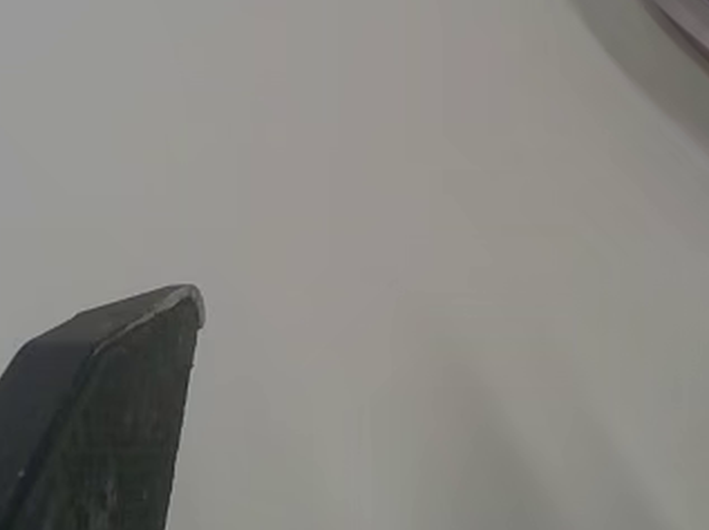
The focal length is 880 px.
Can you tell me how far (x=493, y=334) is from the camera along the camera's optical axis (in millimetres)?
174

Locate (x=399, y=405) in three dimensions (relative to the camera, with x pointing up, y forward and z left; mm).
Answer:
(-28, 173, -9)

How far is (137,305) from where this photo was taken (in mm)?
94

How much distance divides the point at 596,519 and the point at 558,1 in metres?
0.127

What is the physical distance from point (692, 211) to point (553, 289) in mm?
32

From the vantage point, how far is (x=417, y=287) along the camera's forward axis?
0.185 meters

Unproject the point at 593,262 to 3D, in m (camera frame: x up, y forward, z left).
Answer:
(0.000, 0.173, -0.049)

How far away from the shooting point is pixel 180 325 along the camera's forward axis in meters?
0.098

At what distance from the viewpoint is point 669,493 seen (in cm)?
14.8

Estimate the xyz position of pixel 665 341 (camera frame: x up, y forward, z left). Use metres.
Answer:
(-0.014, 0.160, -0.059)

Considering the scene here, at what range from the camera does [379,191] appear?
0.202 meters

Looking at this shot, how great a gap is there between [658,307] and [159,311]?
10.7 centimetres

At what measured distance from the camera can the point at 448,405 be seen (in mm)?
170

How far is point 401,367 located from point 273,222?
51 mm

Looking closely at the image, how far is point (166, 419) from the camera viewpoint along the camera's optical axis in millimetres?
93

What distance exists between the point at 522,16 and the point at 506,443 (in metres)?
0.109

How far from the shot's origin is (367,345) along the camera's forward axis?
0.596ft

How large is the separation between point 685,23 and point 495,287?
66 millimetres
